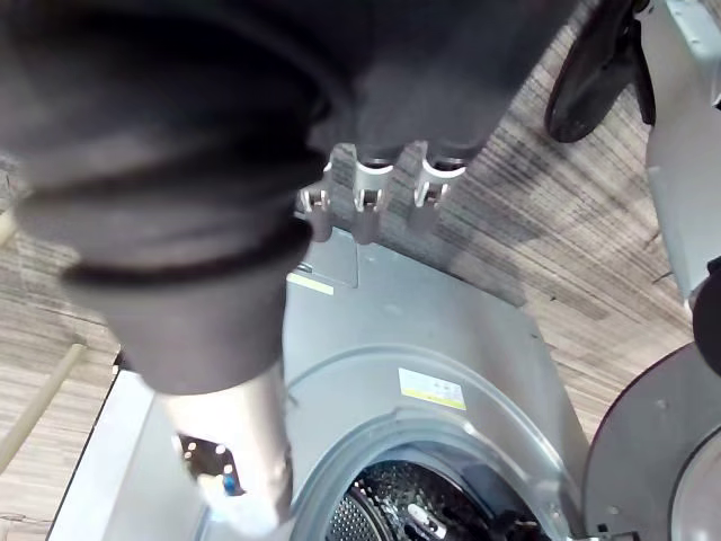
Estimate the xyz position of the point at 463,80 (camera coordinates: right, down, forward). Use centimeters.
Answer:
(2.5, -4.5, 7.7)

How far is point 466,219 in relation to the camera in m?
0.523

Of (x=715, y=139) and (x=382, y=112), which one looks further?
(x=715, y=139)

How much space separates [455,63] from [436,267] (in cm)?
54.0

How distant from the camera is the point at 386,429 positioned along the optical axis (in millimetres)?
369

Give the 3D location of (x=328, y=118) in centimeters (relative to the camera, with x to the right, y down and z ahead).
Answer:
(-0.4, -3.1, 6.4)

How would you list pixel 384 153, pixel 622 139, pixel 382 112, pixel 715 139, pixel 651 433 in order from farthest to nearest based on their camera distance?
pixel 622 139 → pixel 651 433 → pixel 715 139 → pixel 384 153 → pixel 382 112

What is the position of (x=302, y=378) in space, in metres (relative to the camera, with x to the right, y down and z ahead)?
(-0.050, 0.098, 0.354)

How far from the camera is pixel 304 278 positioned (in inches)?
17.23

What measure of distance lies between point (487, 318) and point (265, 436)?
1.880ft

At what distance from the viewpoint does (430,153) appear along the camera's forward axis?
118 mm

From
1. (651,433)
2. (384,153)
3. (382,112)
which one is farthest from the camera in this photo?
(651,433)

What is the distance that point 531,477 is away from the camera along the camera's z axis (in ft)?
1.394

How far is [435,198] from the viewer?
0.154 meters

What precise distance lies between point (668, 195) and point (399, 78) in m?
0.334

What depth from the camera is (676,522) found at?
0.342 metres

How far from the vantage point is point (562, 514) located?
410 mm

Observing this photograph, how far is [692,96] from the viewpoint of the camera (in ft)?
0.872

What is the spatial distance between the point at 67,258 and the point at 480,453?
27.07 inches

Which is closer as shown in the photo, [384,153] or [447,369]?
[384,153]

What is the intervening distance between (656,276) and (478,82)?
793 mm

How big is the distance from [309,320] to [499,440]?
28.7 centimetres
